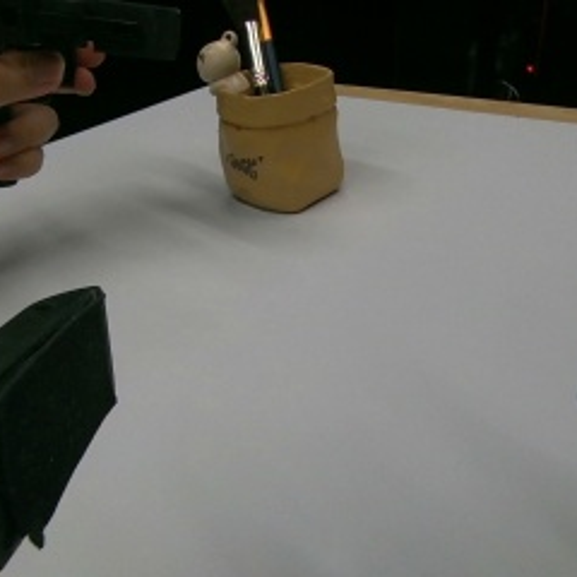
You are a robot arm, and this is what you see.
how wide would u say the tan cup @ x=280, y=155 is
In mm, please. 78
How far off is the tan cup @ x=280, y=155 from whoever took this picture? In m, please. 0.317
